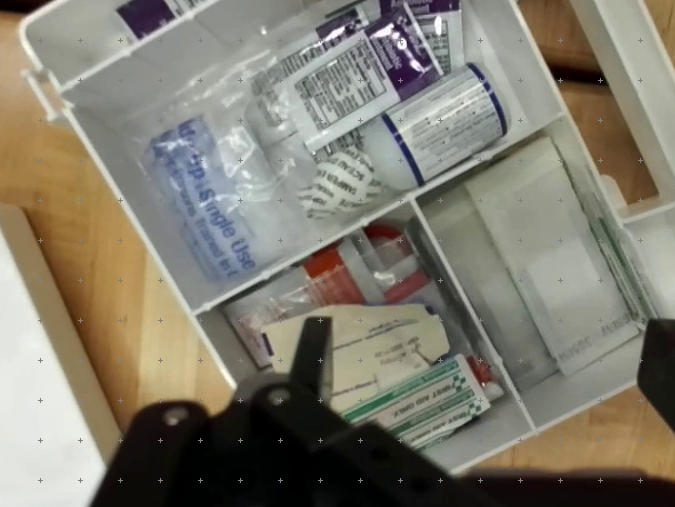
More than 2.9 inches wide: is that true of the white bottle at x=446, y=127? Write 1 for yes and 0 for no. 0
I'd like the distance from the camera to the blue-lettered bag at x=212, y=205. 9.2 inches
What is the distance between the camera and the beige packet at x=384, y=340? 8.8 inches
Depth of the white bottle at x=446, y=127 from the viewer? 8.3 inches
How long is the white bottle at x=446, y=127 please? 2.1 inches
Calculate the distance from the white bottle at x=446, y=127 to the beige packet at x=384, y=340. 3.4 inches
